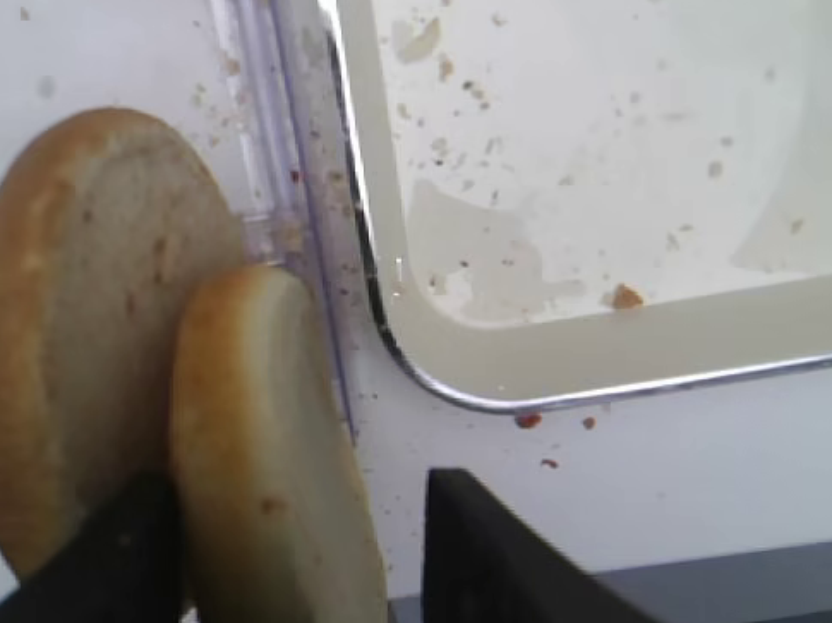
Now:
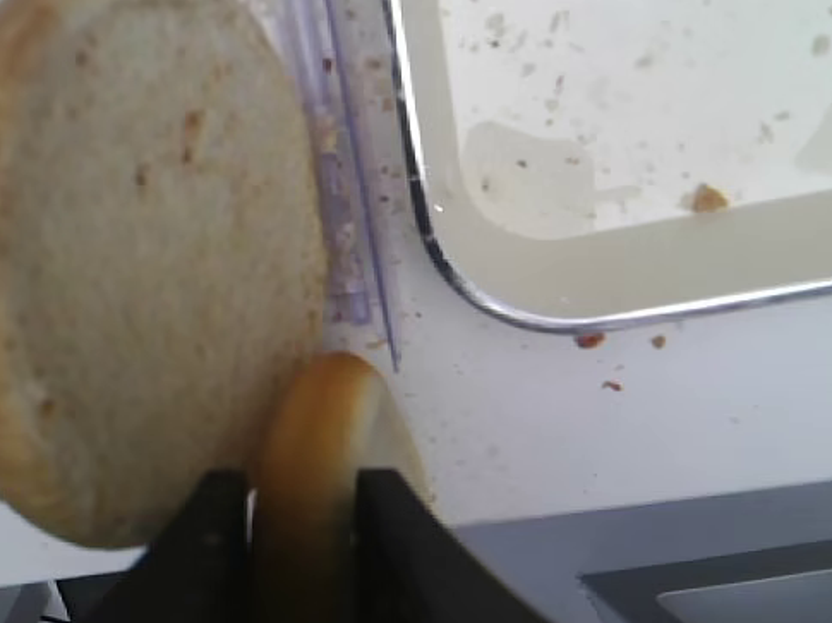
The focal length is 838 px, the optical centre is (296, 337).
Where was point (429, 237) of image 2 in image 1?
[383, 326]
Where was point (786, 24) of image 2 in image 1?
[685, 151]
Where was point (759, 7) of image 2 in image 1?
[661, 137]
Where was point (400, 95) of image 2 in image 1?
[357, 204]
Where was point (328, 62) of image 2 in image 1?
[295, 174]
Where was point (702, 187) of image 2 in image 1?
[620, 288]
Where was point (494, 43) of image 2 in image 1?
[439, 162]
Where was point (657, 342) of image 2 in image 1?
[588, 423]
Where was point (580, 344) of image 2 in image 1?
[520, 424]
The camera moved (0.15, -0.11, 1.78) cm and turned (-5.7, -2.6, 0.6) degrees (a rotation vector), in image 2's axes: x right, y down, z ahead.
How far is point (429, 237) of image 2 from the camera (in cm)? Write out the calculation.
In image 1: (383, 326)
Lens distortion: small
With the camera's turn undone = (383, 326) rotated by (5.7, 2.6, -0.6) degrees = (422, 241)
Shift in x = 422 - 429 = -7 px, too small to triangulate
Depth by eye ~ 15.3 cm
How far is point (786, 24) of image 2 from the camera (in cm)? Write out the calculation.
In image 1: (685, 151)
Lens distortion: small
With the camera's turn undone = (685, 151) rotated by (5.7, 2.6, -0.6) degrees = (742, 51)
Shift in x = 742 - 786 = -44 px
Pixels from centre = 742 - 296 = 446 px
Depth = (focal length * move right - pixels from centre * move ahead) / shift = (838 * 0.15 - 446 * 1.78) / (-44) = (125.7 - 793.88) / (-44) = -668.18 / (-44) = 15.2 cm
